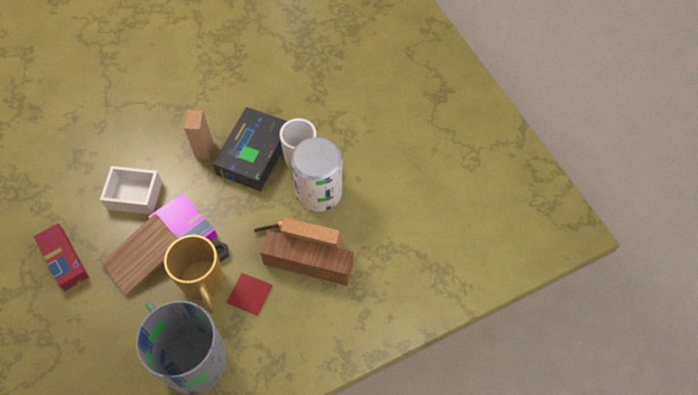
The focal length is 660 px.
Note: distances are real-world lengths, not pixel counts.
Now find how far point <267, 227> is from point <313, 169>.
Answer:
about 13.2 cm
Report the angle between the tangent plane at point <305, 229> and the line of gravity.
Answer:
about 75 deg
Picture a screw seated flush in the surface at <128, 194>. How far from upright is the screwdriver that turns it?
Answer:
about 0 deg
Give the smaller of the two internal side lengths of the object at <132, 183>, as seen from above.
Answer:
about 5.2 cm
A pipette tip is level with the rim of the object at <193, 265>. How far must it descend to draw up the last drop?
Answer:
about 7.9 cm
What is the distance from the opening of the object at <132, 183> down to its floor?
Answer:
about 2.9 cm
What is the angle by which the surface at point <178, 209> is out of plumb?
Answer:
about 90 deg
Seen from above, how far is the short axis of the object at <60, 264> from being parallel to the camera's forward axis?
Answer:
about 55 deg
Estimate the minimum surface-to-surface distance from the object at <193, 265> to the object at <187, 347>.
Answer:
about 1.6 cm
